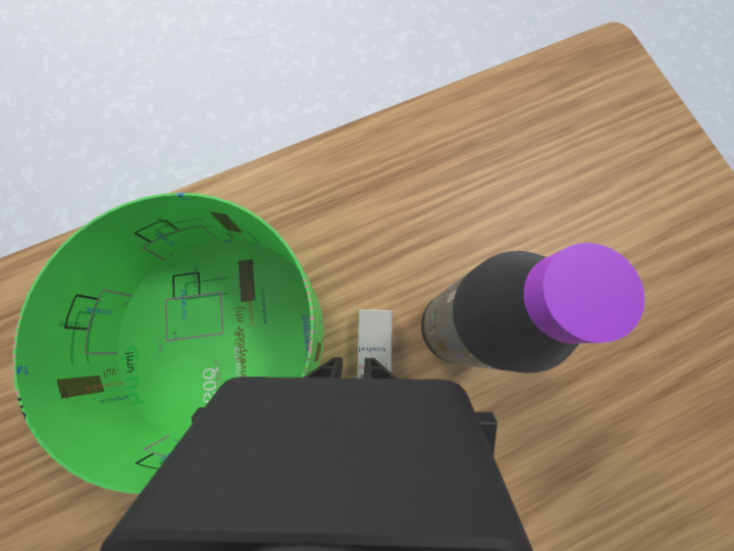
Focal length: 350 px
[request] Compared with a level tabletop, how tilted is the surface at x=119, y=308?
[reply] 86 degrees
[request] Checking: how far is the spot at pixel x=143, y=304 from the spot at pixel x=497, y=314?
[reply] 9.5 inches
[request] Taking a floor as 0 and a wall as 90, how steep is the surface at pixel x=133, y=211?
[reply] 89 degrees
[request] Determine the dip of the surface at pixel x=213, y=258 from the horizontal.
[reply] 0 degrees
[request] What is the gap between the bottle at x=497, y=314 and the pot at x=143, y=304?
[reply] 2.7 inches
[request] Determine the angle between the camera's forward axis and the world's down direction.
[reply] 12 degrees
